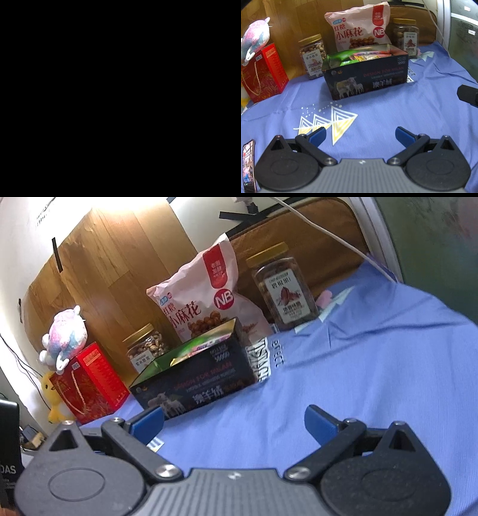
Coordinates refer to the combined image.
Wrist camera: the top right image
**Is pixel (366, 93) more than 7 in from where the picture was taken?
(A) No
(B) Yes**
B

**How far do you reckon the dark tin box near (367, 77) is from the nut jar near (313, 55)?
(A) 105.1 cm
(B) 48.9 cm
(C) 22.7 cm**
C

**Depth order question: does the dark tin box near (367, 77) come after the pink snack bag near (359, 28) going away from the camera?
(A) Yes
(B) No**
B

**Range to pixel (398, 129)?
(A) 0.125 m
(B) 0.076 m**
A

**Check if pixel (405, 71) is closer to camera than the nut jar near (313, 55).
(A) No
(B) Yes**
B

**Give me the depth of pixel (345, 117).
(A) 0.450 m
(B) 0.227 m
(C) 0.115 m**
B

